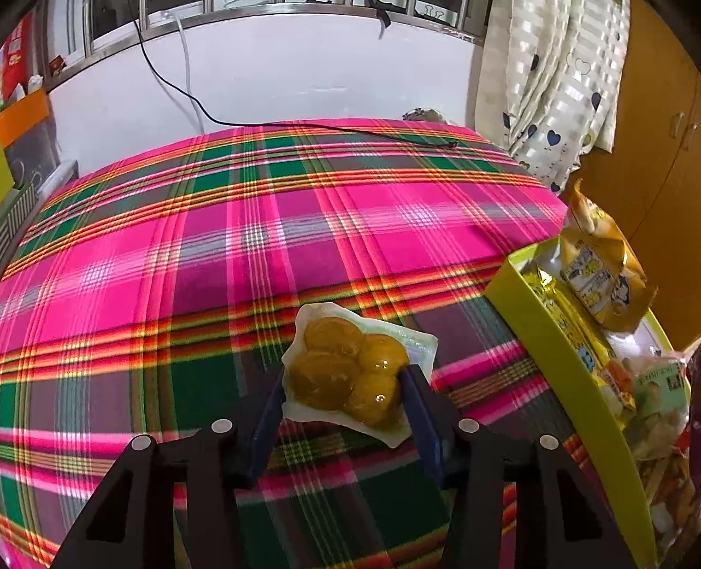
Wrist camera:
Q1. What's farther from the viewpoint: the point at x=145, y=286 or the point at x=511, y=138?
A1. My answer is the point at x=511, y=138.

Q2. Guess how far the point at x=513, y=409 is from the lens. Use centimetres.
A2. It's 12.7 centimeters away.

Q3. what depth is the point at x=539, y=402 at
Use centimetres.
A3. It's about 12.9 centimeters away.

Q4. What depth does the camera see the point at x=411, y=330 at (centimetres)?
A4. The point at x=411, y=330 sits about 14.4 centimeters away.

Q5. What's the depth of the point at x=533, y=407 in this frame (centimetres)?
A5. Estimated at 12.8 centimeters.

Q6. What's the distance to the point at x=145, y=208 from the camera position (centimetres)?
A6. I'd say 21.2 centimeters.

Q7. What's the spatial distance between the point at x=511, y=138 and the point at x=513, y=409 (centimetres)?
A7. 73.3 centimeters or so.

